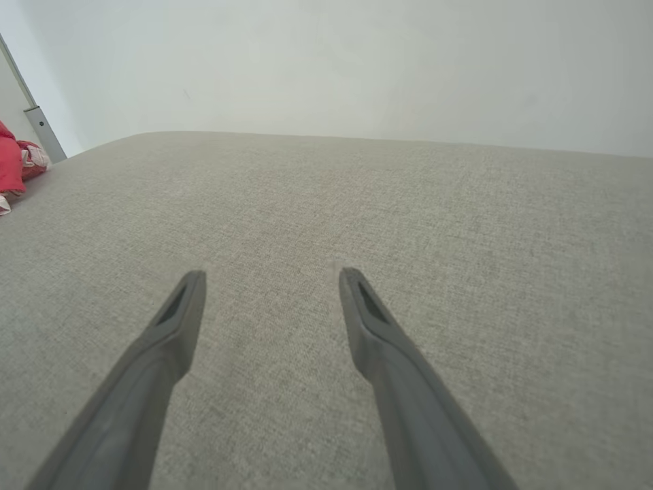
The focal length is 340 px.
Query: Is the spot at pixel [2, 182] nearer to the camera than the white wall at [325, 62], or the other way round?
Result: the spot at pixel [2, 182]
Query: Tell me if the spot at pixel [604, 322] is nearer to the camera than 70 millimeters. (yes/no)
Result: no
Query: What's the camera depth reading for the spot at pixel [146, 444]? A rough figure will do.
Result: 61 millimeters
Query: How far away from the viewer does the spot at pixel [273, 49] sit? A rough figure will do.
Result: 548 millimeters
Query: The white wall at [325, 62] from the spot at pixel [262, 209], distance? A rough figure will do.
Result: 404 millimeters
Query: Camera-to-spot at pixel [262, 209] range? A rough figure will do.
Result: 208 millimeters
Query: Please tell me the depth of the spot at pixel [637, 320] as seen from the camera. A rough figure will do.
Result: 121 millimeters
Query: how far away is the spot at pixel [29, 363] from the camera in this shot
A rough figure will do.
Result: 121 millimeters
